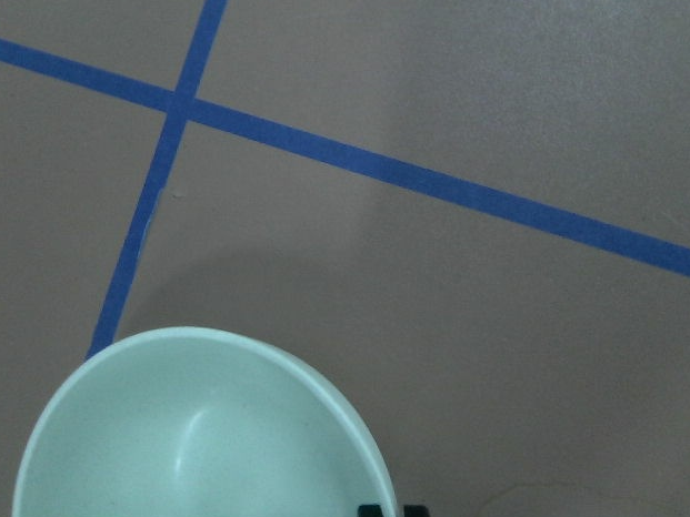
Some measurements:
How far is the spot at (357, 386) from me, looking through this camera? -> approximately 208 mm
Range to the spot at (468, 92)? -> approximately 204 mm
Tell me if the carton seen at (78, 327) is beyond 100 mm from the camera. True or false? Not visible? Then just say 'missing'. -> missing
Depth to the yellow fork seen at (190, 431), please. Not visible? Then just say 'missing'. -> missing
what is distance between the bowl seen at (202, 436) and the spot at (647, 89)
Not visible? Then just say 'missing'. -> approximately 219 mm
